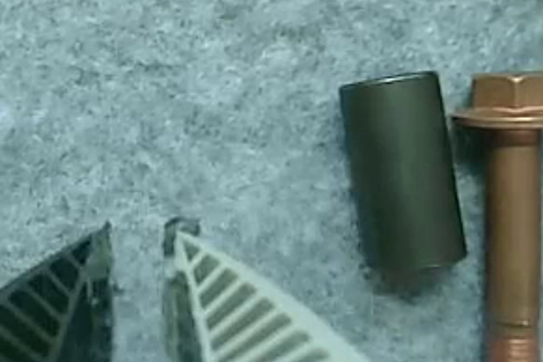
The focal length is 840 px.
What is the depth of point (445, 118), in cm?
15.1
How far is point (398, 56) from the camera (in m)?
0.160
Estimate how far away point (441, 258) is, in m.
0.145
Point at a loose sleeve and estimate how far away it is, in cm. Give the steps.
Pixel: (403, 172)
Opposite edges: (388, 77), (417, 273)
Apparent size = sqrt((417 - 388)**2 + (273 - 77)**2) = 198 px
Physical size ~ 3.4 cm
Depth = focal length * physical size / apparent size = 840 * 3.4 / 198 = 14.4 cm
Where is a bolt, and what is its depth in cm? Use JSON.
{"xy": [510, 243], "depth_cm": 15.0}
